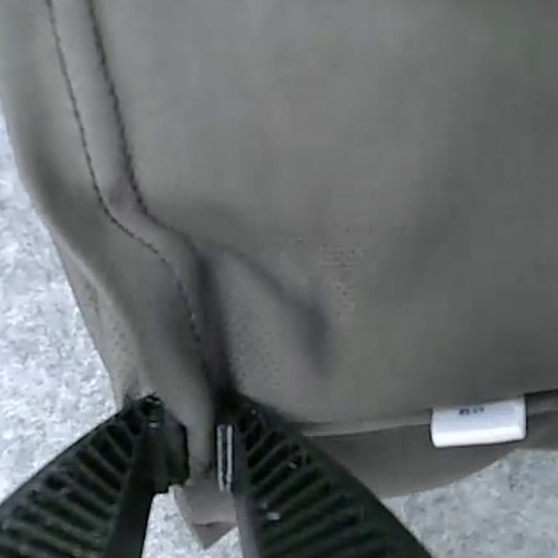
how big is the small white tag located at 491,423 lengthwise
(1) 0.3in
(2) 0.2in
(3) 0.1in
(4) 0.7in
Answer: (4)
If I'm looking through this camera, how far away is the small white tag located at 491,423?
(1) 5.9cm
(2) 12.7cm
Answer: (2)
